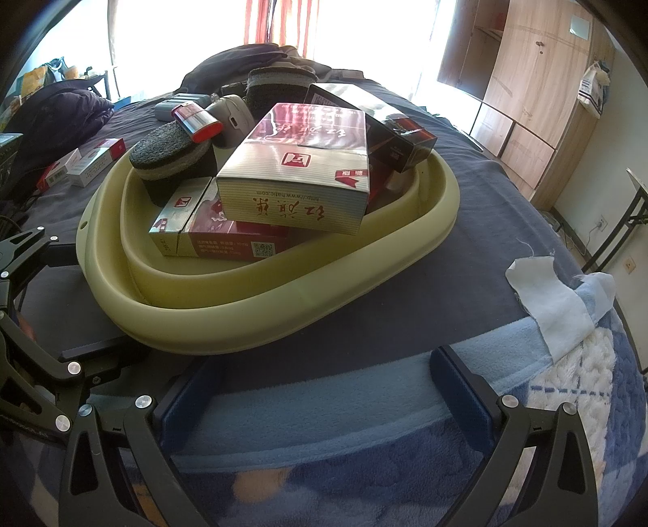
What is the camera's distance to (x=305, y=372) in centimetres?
12.0

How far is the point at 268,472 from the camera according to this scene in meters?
0.086

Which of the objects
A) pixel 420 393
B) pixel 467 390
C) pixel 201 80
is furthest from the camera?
pixel 201 80

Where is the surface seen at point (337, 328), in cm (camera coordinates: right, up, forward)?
(0.4, -3.0, 13.7)

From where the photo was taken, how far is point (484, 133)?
1.332 meters

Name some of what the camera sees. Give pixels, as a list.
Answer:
- white cloth (555, 300)
- cream basin (251, 320)
- round dark sponge (166, 154)
- dark box (385, 126)

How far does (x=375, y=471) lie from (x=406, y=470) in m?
0.016

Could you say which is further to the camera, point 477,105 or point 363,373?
point 477,105

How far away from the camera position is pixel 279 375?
0.385ft

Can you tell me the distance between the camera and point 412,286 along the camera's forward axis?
0.508 feet

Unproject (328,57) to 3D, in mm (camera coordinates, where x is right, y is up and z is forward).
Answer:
(-9, 1456, 1240)

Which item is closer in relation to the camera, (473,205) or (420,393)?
(420,393)

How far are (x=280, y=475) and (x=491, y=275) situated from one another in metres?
0.186

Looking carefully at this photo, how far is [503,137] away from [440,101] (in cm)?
69.4

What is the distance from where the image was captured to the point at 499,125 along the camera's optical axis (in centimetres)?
118.9

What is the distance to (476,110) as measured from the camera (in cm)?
132.1

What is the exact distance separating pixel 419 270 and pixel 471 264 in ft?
0.146

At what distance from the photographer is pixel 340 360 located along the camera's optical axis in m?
0.126
